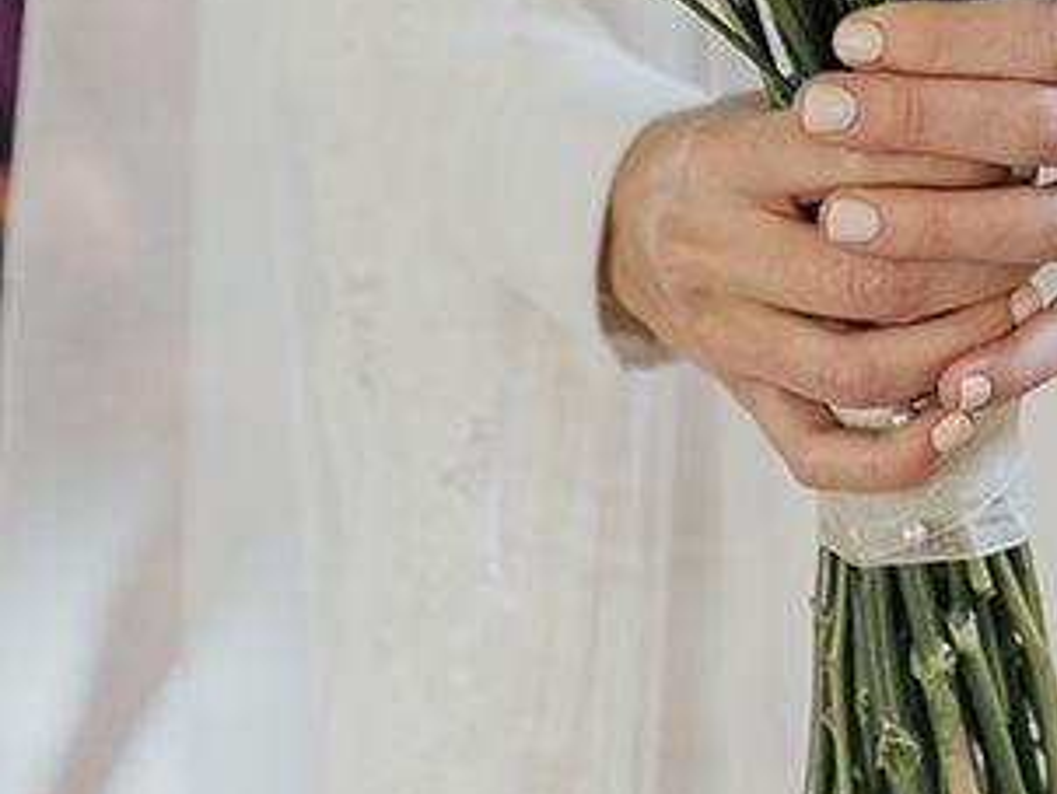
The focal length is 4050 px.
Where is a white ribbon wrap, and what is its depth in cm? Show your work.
Pixel: (939, 505)
Endpoints: (824, 543), (1023, 473)
Span in the image = √((1023 − 824)² + (543 − 473)²) = 211 px
Real span ≈ 5.8 cm
Depth = focal length × real span / span in the image = 4050 × 5.8 / 211 = 111.3 cm
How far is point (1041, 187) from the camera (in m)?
1.121
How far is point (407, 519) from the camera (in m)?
1.268
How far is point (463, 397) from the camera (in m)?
1.266
